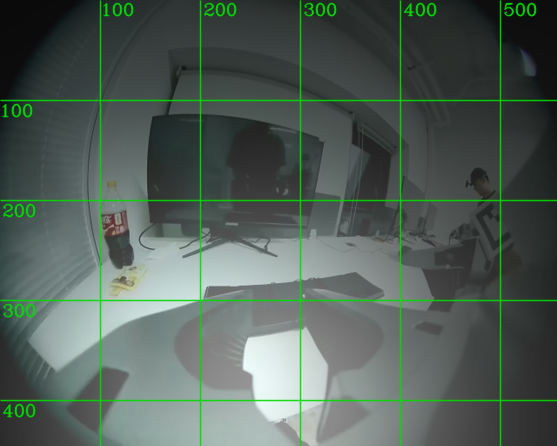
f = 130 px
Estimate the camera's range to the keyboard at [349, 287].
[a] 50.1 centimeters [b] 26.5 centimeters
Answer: b
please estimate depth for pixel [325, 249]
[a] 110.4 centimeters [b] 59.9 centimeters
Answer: b
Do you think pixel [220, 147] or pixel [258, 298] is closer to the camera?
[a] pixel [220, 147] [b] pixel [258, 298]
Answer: b
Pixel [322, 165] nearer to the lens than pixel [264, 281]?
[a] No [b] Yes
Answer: a
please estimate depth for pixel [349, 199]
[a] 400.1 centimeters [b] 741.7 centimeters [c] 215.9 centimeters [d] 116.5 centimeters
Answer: d
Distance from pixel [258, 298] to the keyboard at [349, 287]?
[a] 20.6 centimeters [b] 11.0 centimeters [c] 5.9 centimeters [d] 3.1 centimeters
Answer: a
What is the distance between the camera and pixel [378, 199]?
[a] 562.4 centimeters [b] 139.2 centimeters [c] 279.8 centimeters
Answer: b
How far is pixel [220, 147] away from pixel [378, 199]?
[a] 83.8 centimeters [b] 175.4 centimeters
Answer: b
